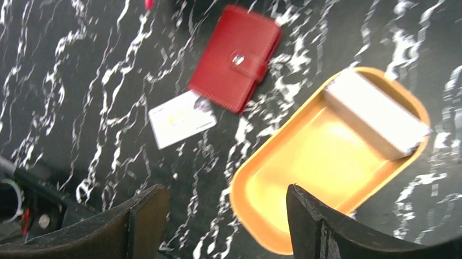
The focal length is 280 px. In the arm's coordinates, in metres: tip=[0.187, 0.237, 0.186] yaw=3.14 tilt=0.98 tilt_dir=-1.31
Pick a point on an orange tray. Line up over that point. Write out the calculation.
Orange tray: at (302, 175)
Where the gripper would land: (286, 182)
Offset right in the image ≈ 0.018 m
Offset up in the image ≈ 0.007 m
Image right, in the arm's axes = (cos(yaw), sin(yaw)) = (cos(3.14), sin(3.14)) = (-1.000, 0.002)
Image up, in the arm's axes = (-sin(yaw), cos(yaw)) = (-0.002, -1.000)
Move = offset right * image right + offset up * image up = 0.018 * (-1.000, 0.002) + 0.007 * (-0.002, -1.000) = (-0.018, -0.007) m
Goal = tip + move = (0.187, 0.237) + (-0.018, -0.007) = (0.169, 0.230) m
Length of the move = sqrt((-0.018)^2 + (-0.007)^2) = 0.019 m
Lined up to begin with (within 0.02 m)? 0.019 < 0.02, so yes
